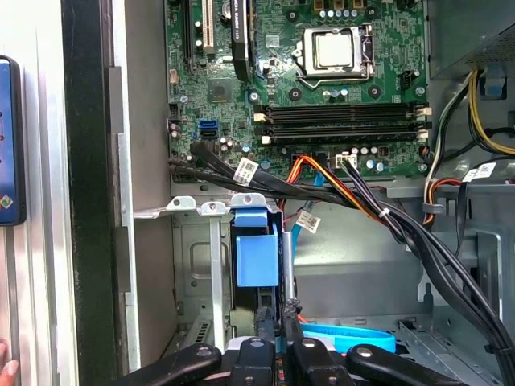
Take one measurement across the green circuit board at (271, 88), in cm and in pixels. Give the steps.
Physical size ≈ 24.3 cm
Edge pixels: (168, 88), (425, 88)
Apparent size = 425 − 168 = 257 px
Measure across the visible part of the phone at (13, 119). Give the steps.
Physical size ≈ 16.2 cm
Edge pixels: (13, 60), (13, 224)
Apparent size = 224 − 60 = 164 px
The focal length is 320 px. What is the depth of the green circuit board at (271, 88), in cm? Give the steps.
Depth = focal length × physical size / apparent size = 320 × 24.3 / 257 = 30.3 cm
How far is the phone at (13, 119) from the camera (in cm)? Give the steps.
Depth = focal length × physical size / apparent size = 320 × 16.2 / 164 = 31.6 cm
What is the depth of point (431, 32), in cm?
30.3
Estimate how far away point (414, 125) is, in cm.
28.7
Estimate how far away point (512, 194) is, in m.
0.202
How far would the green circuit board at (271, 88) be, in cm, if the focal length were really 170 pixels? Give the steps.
Depth = focal length × physical size / apparent size = 170 × 24.3 / 257 = 16.1 cm
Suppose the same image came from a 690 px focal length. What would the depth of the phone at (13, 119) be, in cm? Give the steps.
Depth = focal length × physical size / apparent size = 690 × 16.2 / 164 = 68.2 cm
